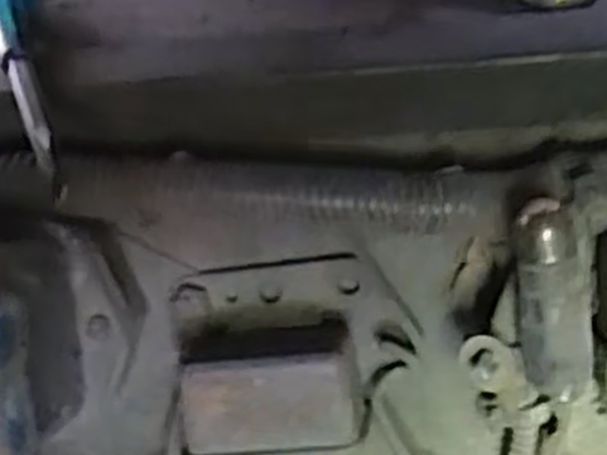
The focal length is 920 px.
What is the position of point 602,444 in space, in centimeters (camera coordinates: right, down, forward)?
(8.3, 6.1, 25.4)

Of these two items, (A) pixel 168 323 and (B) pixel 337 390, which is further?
(A) pixel 168 323

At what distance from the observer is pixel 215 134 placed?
270 mm

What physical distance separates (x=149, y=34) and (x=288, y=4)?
0.045 metres

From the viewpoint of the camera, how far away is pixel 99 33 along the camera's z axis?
11.64 inches

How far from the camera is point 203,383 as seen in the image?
259mm

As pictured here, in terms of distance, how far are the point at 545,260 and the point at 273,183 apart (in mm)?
78

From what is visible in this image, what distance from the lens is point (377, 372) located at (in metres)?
0.282

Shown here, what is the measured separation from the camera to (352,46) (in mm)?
268

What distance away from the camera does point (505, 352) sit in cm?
24.2

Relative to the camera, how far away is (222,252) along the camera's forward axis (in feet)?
0.939

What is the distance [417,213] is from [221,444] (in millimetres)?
84

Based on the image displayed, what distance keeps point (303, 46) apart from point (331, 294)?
0.075 m

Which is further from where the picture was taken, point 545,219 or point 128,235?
point 128,235

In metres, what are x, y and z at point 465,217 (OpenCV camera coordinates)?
(0.044, -0.003, 0.250)

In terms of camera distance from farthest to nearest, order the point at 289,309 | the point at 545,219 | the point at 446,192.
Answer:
the point at 289,309 → the point at 446,192 → the point at 545,219

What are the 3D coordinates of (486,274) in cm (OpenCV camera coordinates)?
(5.4, 1.4, 27.2)

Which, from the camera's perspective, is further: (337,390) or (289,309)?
(289,309)

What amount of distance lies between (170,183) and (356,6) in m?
0.083

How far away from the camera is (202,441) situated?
10.35 inches

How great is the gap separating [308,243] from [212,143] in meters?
0.042

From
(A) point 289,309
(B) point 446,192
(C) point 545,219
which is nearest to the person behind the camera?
(C) point 545,219

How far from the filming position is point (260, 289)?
28.2 centimetres
